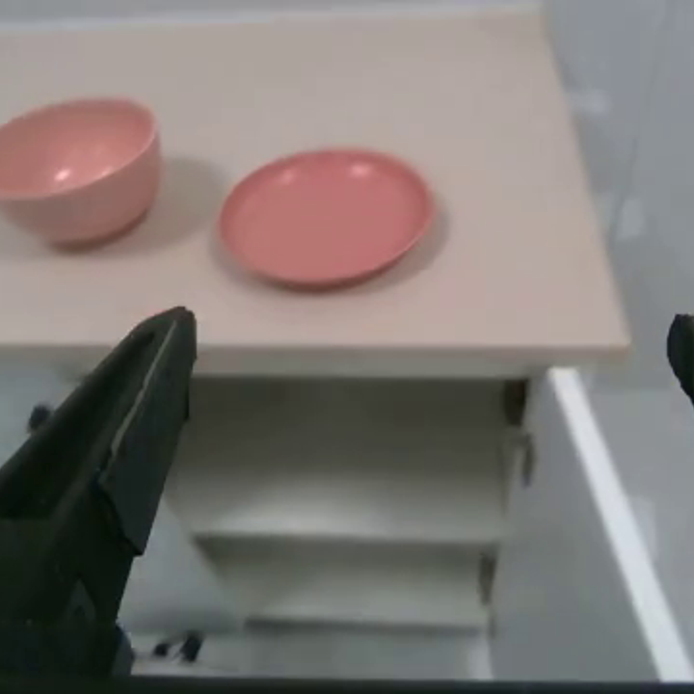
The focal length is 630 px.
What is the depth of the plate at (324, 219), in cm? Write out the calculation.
True size ≈ 16.5 cm
Edge pixels: (220, 219), (430, 219)
Apparent size = 430 - 220 = 210 px
Depth = focal length · true size / apparent size = 630 · 16.5 / 210 = 49.5 cm
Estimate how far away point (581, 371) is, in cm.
43.9
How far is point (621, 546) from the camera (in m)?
0.355
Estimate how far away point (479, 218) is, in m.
0.516
